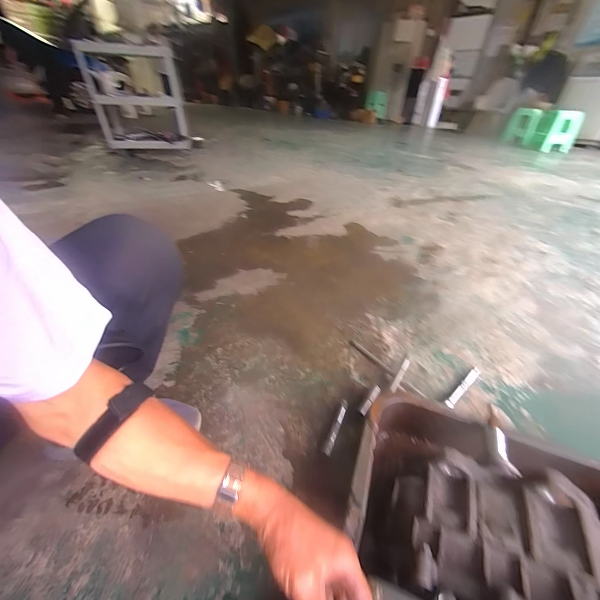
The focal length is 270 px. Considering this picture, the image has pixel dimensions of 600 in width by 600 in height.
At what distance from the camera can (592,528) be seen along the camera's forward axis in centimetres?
27.2

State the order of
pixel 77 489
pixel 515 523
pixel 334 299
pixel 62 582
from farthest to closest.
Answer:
pixel 334 299
pixel 77 489
pixel 62 582
pixel 515 523

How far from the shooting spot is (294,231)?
134.1 cm

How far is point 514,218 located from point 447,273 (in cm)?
85.6

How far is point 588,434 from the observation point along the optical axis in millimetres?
547

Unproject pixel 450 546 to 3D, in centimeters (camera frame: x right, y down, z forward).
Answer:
(15.8, 25.8, 28.8)

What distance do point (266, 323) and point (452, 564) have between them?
2.040 feet

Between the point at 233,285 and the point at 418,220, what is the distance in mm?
1062

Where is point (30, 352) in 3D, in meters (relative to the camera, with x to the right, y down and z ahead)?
(-0.201, 0.039, 0.204)

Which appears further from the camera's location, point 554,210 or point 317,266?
point 554,210

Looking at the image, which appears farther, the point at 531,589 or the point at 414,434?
the point at 414,434

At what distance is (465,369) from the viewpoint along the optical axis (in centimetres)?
66.6

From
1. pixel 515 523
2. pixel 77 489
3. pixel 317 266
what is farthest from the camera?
pixel 317 266

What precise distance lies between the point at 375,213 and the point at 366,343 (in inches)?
42.07

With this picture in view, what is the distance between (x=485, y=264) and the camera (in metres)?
1.102

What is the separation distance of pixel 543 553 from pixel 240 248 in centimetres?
114.4

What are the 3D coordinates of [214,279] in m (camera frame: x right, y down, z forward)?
(-0.301, -0.071, 0.961)

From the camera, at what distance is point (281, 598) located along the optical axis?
0.362 m

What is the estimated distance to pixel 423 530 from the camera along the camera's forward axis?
31.0 cm

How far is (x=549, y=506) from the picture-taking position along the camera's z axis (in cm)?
29.6

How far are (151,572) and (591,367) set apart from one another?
1.009 m

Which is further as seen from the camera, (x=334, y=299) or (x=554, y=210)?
(x=554, y=210)

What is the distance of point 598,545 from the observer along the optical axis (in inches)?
10.37
